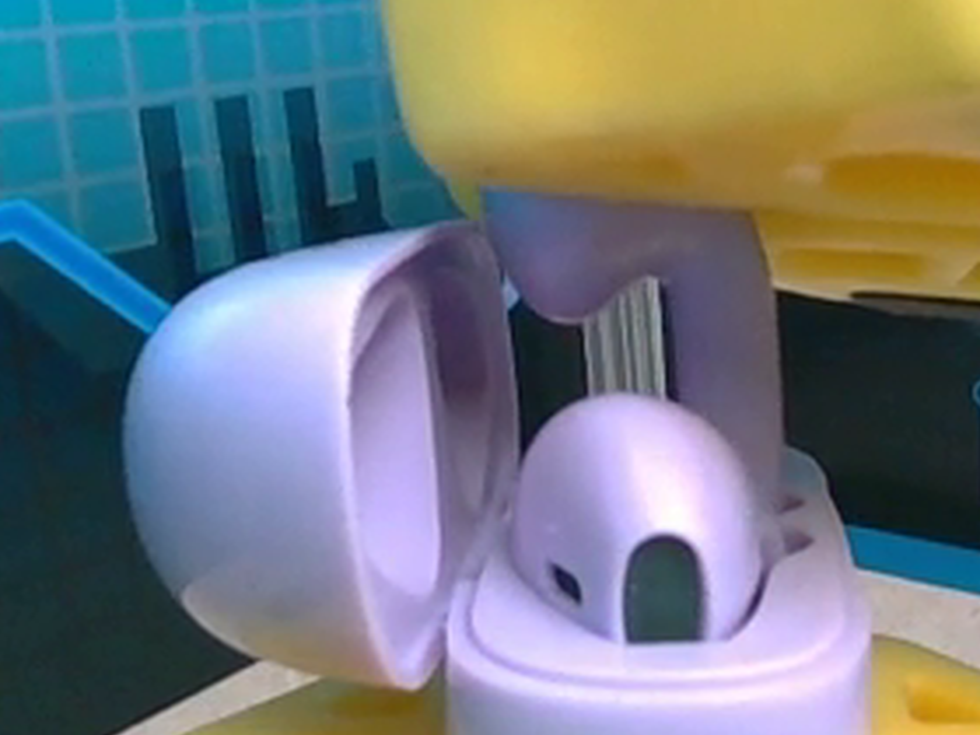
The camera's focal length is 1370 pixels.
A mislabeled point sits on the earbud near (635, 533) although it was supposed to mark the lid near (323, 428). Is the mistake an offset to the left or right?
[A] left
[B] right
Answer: [B]
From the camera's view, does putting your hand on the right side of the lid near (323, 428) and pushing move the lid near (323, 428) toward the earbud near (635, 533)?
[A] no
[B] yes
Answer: [A]
